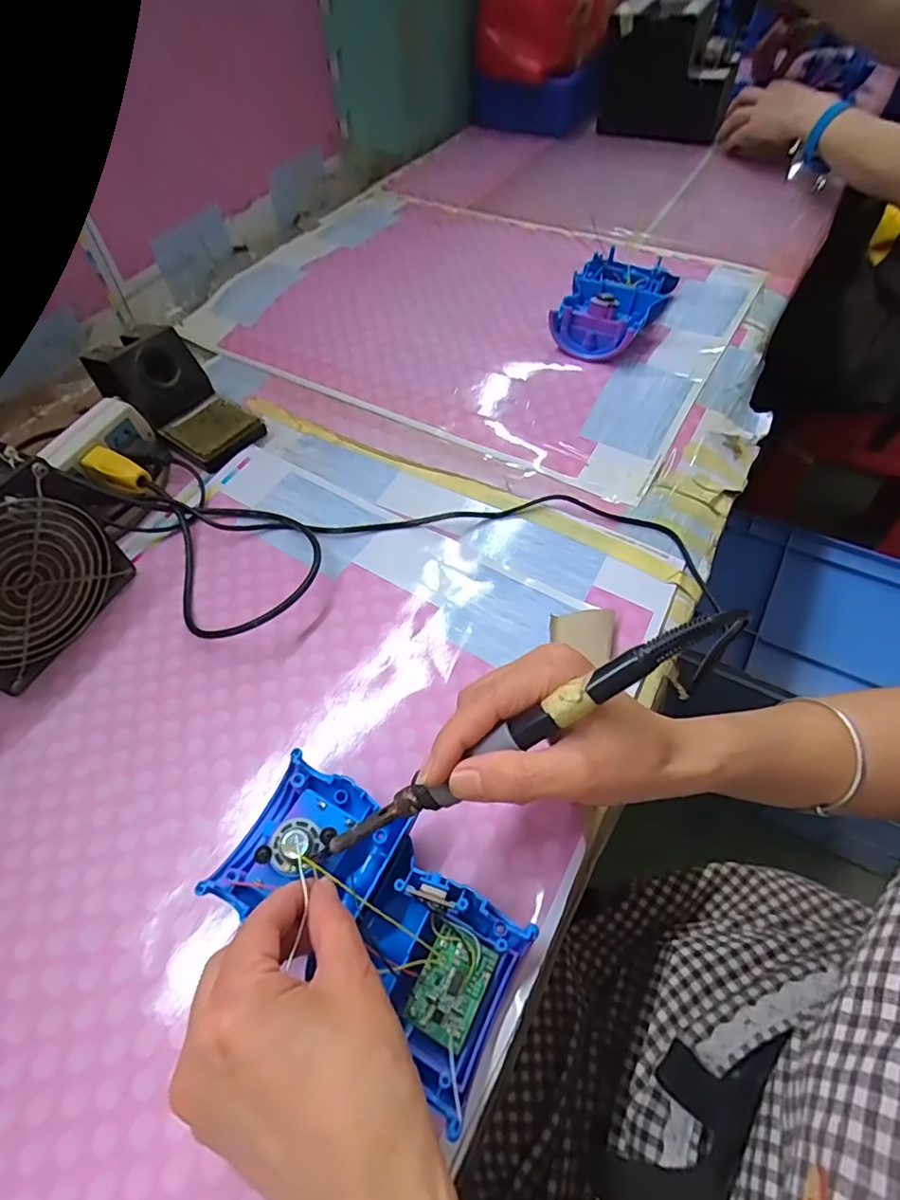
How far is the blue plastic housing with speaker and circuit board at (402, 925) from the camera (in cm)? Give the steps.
Edge pixels: (198, 882), (464, 1121)
Actual size ≈ 17.7 cm
Size in pixels = sqrt((464 - 198)^2 + (1121 - 882)^2) = 358 px
Focal length ≈ 560 px
Distance from the camera = focal length * actual size / size in pixels = 560 * 17.7 / 358 = 27.7 cm
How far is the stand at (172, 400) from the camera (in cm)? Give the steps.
Edge pixels: (97, 348), (215, 472)
Actual size ≈ 15.5 cm
Size in pixels = sqrt((215 - 97)^2 + (472 - 348)^2) = 171 px
Distance from the camera = focal length * actual size / size in pixels = 560 * 15.5 / 171 = 50.8 cm
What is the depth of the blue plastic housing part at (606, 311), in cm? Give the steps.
Edge pixels: (565, 354), (658, 262)
Actual size ≈ 13.1 cm
Size in pixels = sqrt((658 - 565)^2 + (354 - 262)^2) = 131 px
Distance from the camera = focal length * actual size / size in pixels = 560 * 13.1 / 131 = 56.0 cm
